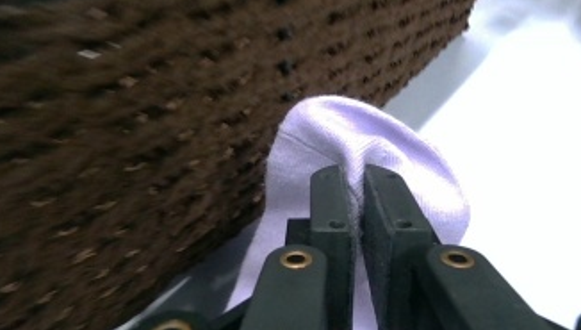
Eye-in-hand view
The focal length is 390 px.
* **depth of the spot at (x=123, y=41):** 8 centimetres.
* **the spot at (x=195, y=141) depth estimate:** 11 centimetres.
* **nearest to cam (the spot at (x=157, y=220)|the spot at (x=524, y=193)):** The spot at (x=157, y=220).
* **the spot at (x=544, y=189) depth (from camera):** 18 centimetres.
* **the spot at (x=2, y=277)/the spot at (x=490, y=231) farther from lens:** The spot at (x=490, y=231).
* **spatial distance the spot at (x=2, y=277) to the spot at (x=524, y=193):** 20 centimetres.
